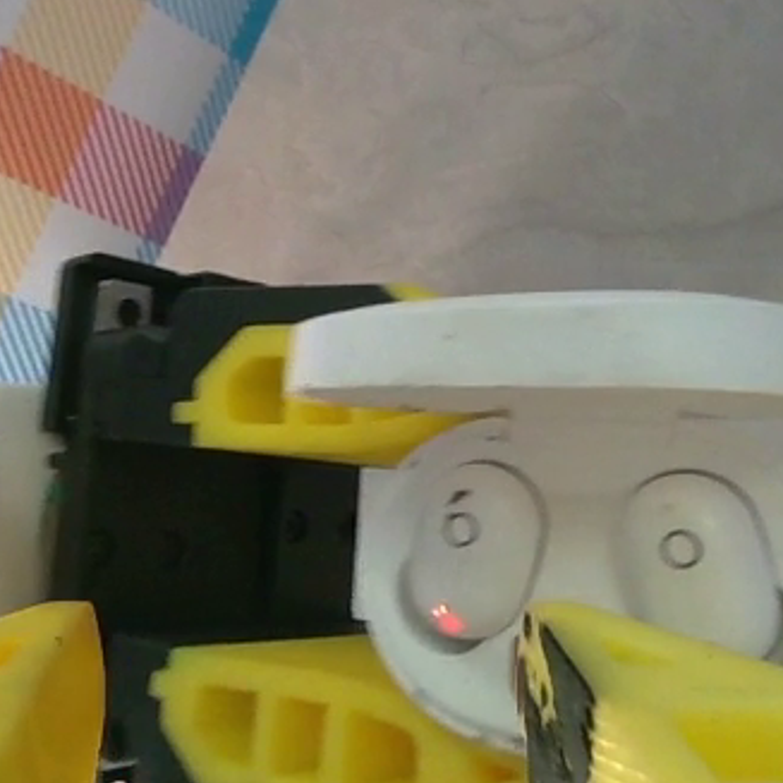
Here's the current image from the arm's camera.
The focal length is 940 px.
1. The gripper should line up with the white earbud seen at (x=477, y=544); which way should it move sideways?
right
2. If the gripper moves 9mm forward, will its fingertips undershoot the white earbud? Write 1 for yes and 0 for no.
1
